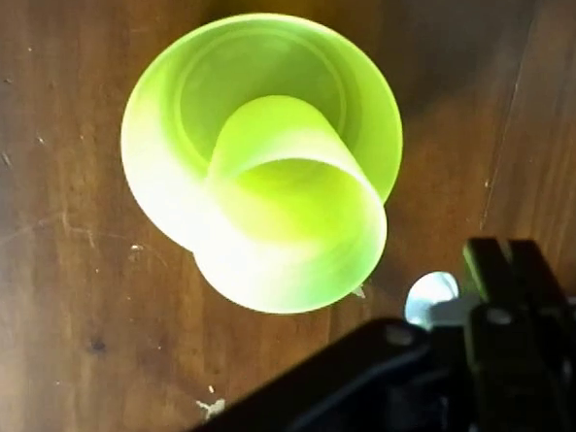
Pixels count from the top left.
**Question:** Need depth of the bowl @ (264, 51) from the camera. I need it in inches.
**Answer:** It's roughly 13.3 inches from the lens.

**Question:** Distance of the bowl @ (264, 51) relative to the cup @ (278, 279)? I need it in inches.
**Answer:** Straight line: 4.2 inches.

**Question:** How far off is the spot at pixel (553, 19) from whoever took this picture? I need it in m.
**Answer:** Roughly 0.339 metres from the viewpoint.

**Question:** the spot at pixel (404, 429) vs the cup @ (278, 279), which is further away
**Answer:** The farther one is the cup @ (278, 279).

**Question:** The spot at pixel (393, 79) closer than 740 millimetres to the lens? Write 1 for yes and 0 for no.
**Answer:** 1

